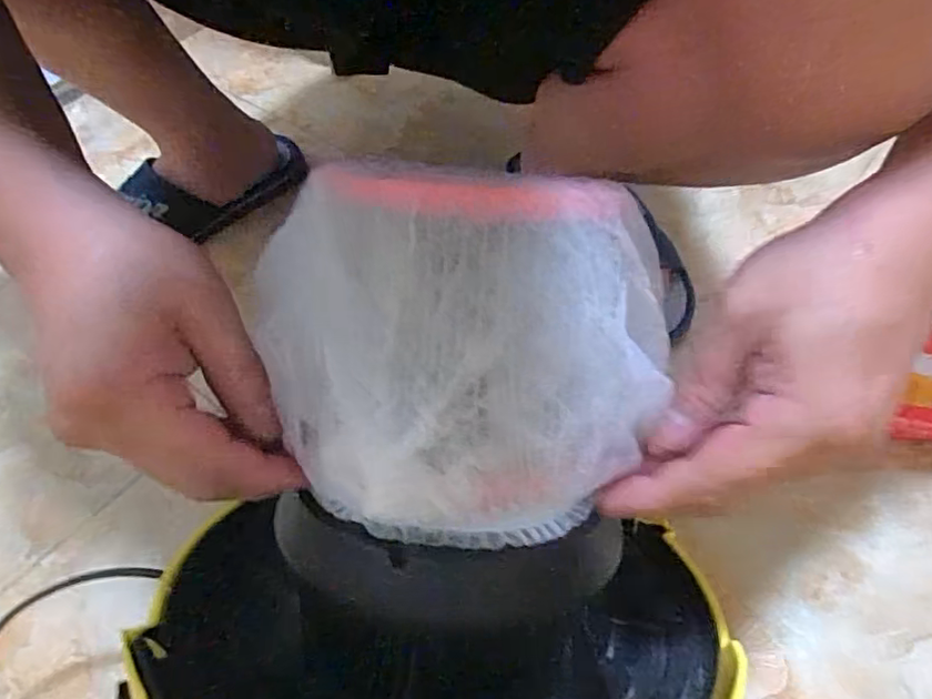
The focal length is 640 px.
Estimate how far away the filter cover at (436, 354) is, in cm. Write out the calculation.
Edges: (254, 341), (669, 341)
Physical span: about 16.3 cm
Span in pixels = 669 - 254 = 415 px
Distance = focal length * physical span / span in pixels = 640 * 16.3 / 415 = 25.1 cm
